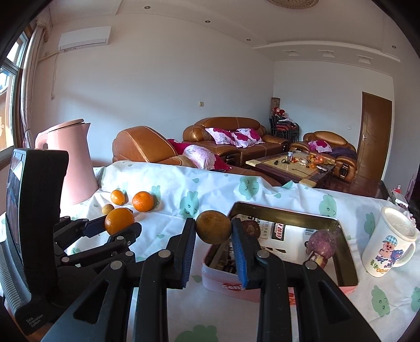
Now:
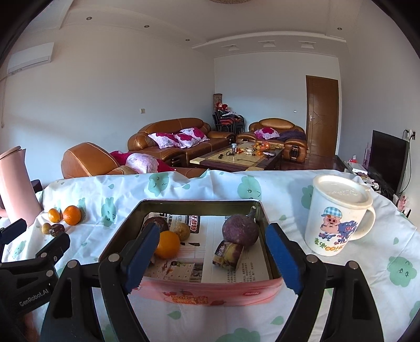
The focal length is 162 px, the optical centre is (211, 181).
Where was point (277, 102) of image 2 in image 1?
[333, 116]
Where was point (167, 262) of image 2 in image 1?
hidden
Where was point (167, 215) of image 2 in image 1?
[255, 219]
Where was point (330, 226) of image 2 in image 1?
[386, 251]
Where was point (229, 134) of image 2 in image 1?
[284, 140]
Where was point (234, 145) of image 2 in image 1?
[290, 153]
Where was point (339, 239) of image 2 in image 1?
[389, 263]
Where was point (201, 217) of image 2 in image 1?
[286, 226]
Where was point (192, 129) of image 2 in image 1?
[248, 130]
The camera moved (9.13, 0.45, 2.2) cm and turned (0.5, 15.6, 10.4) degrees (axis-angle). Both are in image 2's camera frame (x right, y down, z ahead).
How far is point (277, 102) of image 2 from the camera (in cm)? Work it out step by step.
Match in image 1: (333, 116)
Lens distortion: too large to triangulate
Estimated depth: about 361.5 cm
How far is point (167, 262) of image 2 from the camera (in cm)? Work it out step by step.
Match in image 1: hidden, so can't triangulate
Estimated depth: about 19.4 cm
